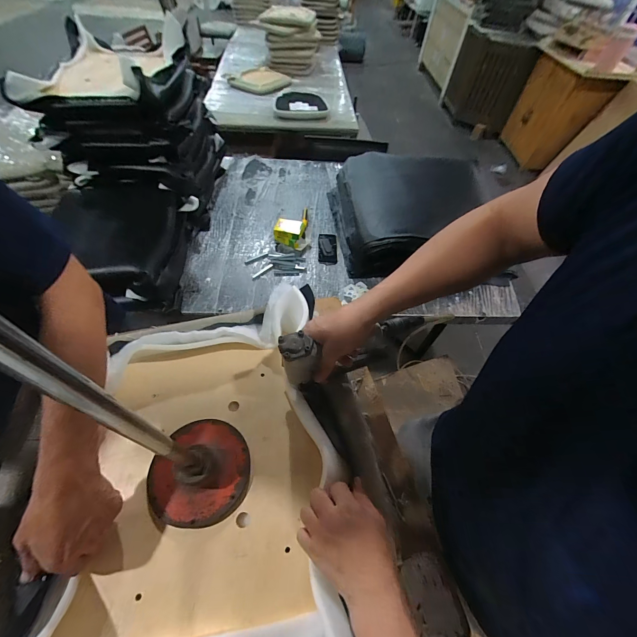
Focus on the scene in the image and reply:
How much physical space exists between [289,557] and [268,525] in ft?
0.157

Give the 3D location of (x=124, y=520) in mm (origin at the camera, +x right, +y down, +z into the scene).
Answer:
(-271, 282, 415)

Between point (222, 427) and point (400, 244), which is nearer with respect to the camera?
point (222, 427)

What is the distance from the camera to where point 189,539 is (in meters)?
0.411

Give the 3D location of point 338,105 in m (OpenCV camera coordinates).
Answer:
(0.161, -1.708, 2.331)

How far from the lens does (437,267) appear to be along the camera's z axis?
1.304 feet

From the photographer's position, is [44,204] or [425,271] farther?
[44,204]

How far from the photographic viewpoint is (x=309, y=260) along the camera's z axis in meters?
1.204

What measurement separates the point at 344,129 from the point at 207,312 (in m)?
1.909

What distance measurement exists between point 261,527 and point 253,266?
3.052 ft

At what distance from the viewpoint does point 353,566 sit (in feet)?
1.100

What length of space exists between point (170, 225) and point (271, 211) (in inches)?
17.77

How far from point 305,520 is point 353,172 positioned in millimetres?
1254

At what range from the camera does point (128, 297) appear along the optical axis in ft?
3.170

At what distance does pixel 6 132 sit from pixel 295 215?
162.8 centimetres

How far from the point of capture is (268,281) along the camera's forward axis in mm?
1131

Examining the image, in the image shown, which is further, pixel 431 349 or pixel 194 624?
pixel 431 349

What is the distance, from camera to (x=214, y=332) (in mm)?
552

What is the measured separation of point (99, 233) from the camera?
101.9 cm

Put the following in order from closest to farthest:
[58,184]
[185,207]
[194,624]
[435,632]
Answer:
[194,624] < [435,632] < [185,207] < [58,184]

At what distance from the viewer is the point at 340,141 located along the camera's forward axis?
168.4 centimetres

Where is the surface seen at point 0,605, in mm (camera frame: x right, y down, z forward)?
(-379, 343, 356)

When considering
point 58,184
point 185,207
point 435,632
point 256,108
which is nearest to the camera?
point 435,632
